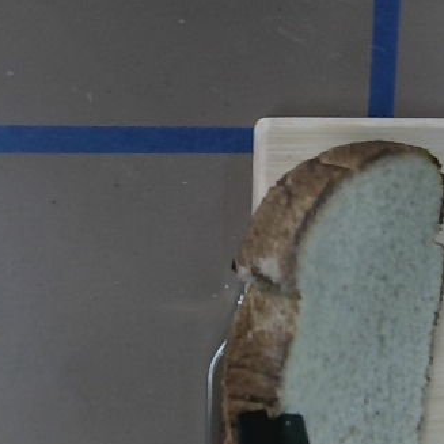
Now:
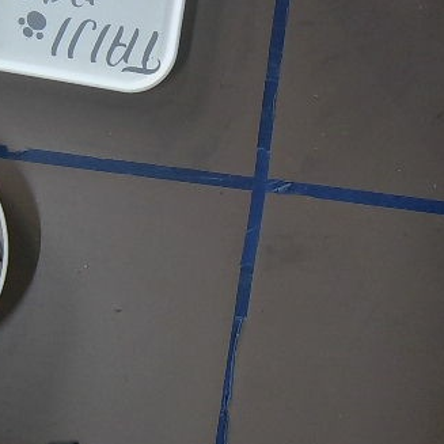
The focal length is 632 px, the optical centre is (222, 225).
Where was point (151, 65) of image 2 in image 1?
out of view
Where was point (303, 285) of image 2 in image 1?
out of view
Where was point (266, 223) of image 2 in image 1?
out of view
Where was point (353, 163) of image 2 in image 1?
out of view
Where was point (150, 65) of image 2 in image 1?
out of view
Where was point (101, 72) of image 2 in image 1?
out of view
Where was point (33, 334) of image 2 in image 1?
out of view
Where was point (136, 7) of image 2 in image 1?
out of view
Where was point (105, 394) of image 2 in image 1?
out of view
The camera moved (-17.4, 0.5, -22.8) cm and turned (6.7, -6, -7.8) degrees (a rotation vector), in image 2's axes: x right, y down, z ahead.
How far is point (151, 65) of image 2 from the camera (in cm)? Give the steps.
In image 1: out of view, so can't triangulate
Estimated depth ≈ 45.8 cm
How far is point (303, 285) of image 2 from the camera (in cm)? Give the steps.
In image 1: out of view, so can't triangulate
Estimated depth ≈ 47.4 cm
